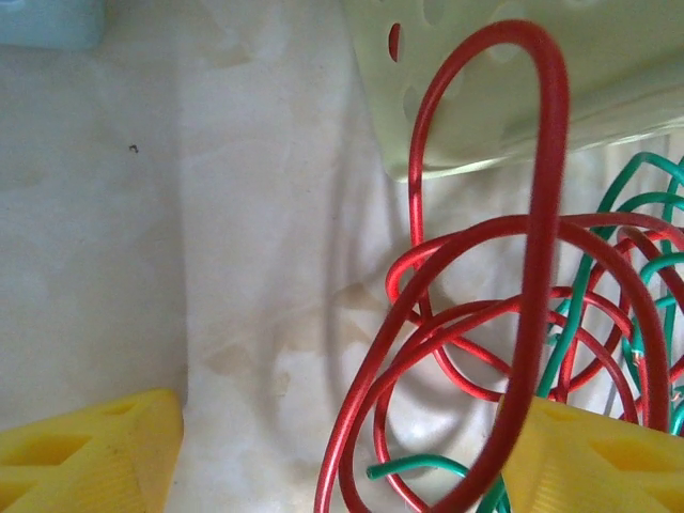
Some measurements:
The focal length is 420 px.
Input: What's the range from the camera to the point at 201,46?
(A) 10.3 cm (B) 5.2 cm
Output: (A)
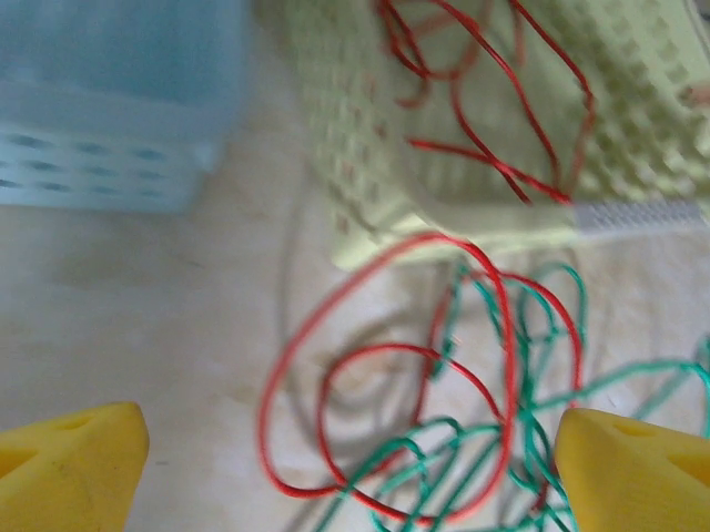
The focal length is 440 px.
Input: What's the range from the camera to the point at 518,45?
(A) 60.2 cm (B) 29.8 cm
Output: (B)
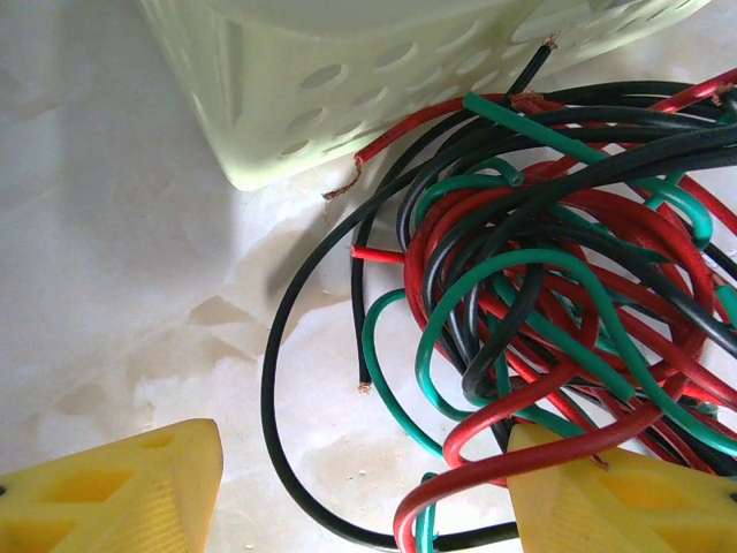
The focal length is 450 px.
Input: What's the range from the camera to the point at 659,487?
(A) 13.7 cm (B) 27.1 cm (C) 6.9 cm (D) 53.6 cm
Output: (C)
